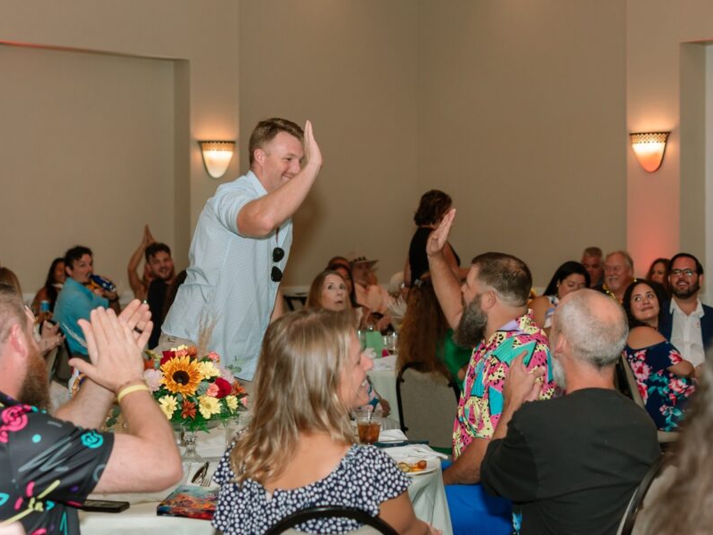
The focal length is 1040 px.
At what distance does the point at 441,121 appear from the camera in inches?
449

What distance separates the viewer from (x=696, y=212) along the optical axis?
30.6ft

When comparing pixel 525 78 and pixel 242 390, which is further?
pixel 525 78

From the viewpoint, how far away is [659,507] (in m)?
1.53

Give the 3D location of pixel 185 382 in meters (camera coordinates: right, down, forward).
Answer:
(-0.54, 0.36, 3.27)

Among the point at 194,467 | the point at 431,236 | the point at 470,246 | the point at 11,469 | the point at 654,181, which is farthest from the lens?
the point at 470,246

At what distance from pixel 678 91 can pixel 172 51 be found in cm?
454

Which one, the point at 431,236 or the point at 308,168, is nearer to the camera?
the point at 308,168

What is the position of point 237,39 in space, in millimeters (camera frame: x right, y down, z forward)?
(-1141, -2183, 10005)

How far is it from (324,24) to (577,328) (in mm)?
8397

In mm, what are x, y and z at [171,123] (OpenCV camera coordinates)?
(-1790, -1393, 10093)

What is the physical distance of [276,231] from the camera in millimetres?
3872

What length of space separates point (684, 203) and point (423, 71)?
3.59 meters

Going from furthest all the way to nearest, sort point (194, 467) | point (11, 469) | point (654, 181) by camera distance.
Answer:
point (654, 181)
point (194, 467)
point (11, 469)

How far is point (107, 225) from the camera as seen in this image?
975 centimetres

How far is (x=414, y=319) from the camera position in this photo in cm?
538

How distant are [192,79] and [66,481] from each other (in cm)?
820

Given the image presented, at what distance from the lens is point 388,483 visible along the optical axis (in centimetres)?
238

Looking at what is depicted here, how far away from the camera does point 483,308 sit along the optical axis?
3.85 metres

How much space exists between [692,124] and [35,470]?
8323mm

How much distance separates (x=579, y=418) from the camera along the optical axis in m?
2.76

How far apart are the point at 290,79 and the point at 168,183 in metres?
1.67

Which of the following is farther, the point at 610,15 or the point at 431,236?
the point at 610,15
